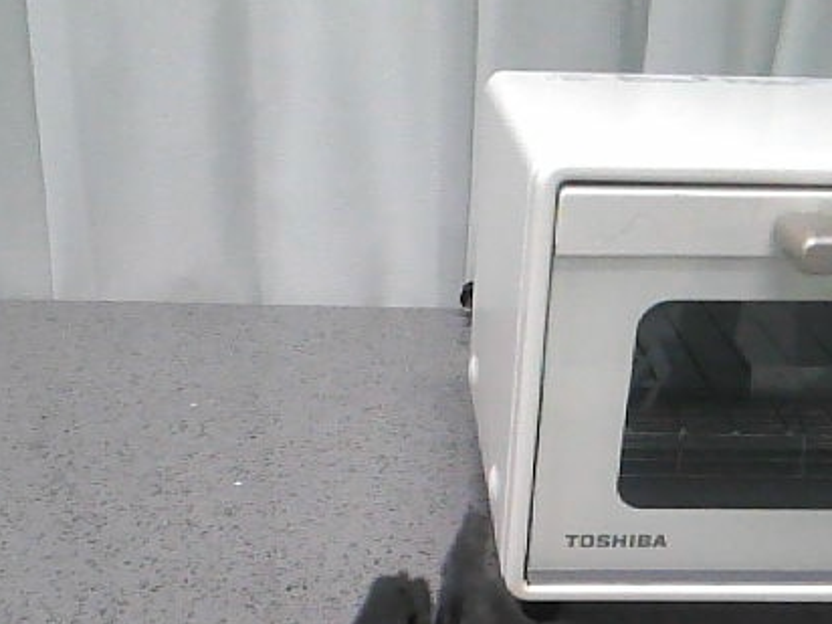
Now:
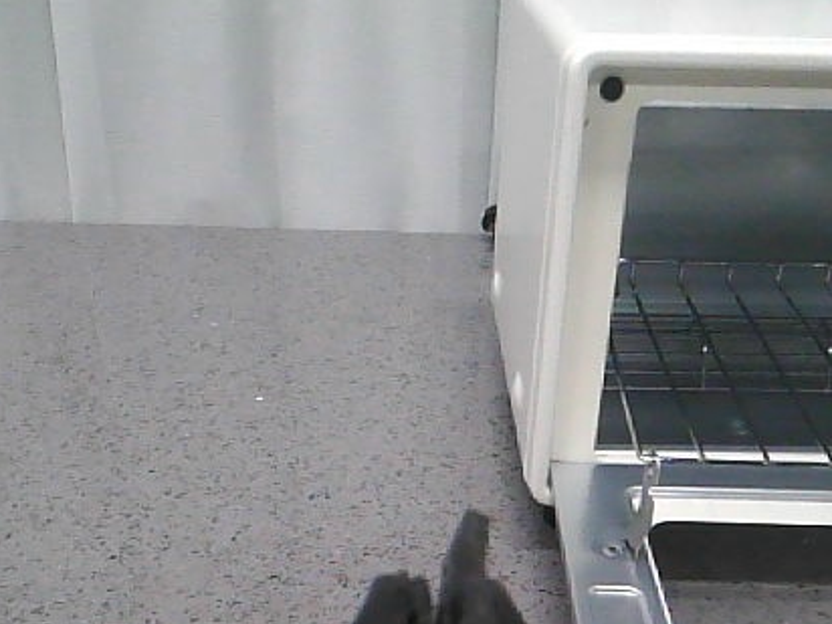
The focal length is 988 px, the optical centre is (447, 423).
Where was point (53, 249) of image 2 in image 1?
[34, 327]
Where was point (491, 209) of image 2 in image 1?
[469, 286]
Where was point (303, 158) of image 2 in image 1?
[284, 236]
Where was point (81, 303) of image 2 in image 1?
[61, 384]
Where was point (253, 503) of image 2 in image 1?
[229, 597]
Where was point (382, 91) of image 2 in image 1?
[362, 172]
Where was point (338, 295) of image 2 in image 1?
[317, 374]
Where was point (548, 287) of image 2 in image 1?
[521, 389]
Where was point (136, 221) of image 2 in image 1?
[117, 297]
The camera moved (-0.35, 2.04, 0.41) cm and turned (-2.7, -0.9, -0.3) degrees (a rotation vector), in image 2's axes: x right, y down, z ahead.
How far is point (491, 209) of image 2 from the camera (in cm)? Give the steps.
In image 1: (469, 286)
Lens distortion: small
Without the rotation = (469, 286) rotated by (2.7, 0.9, 0.3) degrees = (486, 238)
Disparity in y = 238 - 209 = 29 px
Pixels from centre = 238 - 423 = -185 px
Depth = (focal length · move down - pixels from centre · move ahead) / disparity = (988 · 2.04 - (-185) · 0.41) / 29 = (2015.52 - (-75.85)) / 29 = 2091.37 / 29 = 72.1 cm
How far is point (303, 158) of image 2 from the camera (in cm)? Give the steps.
In image 1: (284, 236)
Lens distortion: small
Without the rotation = (284, 236) rotated by (2.7, 0.9, 0.3) degrees = (299, 187)
Disparity in y = 187 - 158 = 29 px
Pixels from centre = 187 - 423 = -236 px
Depth = (focal length · move down - pixels from centre · move ahead) / disparity = (988 · 2.04 - (-236) · 0.41) / 29 = (2015.52 - (-96.76)) / 29 = 2112.28 / 29 = 72.8 cm
